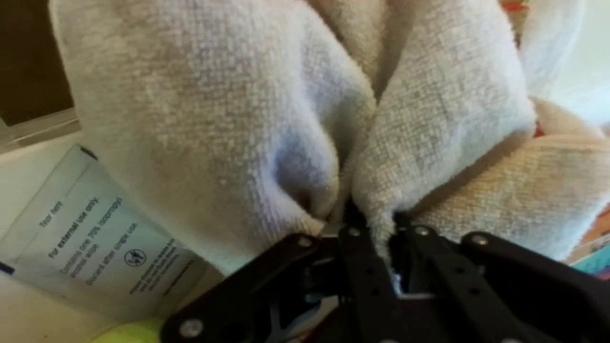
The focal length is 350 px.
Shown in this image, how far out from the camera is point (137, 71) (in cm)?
10.1

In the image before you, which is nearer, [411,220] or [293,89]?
[293,89]

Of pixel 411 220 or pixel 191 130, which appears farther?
pixel 411 220

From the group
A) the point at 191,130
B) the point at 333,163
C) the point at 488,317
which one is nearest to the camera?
the point at 488,317

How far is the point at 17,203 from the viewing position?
131 mm

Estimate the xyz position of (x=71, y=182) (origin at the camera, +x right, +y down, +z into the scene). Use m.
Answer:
(-0.090, 0.003, 0.134)

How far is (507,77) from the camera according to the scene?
120mm

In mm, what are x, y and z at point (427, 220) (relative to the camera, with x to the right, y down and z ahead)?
(46, 18, 134)

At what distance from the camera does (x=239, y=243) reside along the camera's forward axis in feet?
0.42

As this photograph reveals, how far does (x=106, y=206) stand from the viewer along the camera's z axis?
0.14 metres

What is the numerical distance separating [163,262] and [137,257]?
0.035ft

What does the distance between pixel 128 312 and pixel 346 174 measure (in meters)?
0.12

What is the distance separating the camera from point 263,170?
0.11 metres

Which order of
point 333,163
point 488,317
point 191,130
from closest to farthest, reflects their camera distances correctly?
point 488,317 < point 191,130 < point 333,163

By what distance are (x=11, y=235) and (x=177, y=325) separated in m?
0.10

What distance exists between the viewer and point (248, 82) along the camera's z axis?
0.10m

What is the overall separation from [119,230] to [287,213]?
74 mm

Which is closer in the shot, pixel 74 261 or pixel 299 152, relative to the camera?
pixel 299 152

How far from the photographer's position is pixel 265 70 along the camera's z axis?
0.339 ft

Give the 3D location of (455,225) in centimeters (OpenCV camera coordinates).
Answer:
(5.6, 1.9, 13.1)

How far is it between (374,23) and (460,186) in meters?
0.07

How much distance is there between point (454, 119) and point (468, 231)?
1.73 inches

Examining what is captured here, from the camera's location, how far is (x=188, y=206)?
124mm
